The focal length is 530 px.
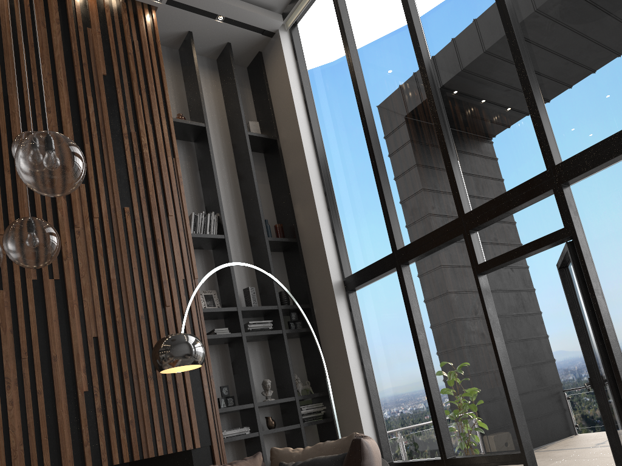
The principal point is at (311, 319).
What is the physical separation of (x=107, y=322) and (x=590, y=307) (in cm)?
388

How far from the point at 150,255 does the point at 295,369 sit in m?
2.15

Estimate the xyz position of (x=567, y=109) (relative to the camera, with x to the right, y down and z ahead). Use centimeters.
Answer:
(191, -156, 396)

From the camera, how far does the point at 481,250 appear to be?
4.61 m

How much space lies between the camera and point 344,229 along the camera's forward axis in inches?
240

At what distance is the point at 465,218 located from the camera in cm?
461

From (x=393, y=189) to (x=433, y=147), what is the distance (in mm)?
603

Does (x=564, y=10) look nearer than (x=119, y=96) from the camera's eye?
Yes

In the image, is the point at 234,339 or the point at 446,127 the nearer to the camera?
the point at 446,127

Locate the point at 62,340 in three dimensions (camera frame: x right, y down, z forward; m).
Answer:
(-2.06, 0.18, 4.41)

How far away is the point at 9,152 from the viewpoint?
4.58m

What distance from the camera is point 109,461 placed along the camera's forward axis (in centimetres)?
436

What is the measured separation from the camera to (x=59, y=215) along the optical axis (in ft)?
15.2

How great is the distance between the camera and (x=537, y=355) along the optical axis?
8.78 m

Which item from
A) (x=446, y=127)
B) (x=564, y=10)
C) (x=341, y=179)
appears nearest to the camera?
(x=564, y=10)

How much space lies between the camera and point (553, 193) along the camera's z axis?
4.07 metres

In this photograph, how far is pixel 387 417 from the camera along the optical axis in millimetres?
5667

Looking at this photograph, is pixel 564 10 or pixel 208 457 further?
pixel 208 457

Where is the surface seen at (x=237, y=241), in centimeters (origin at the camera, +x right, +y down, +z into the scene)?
(-87, -91, 624)

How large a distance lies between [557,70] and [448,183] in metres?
1.23

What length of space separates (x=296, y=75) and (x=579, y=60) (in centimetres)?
352

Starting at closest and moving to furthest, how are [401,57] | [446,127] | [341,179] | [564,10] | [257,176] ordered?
[564,10]
[446,127]
[401,57]
[341,179]
[257,176]

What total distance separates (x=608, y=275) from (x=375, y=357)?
256cm
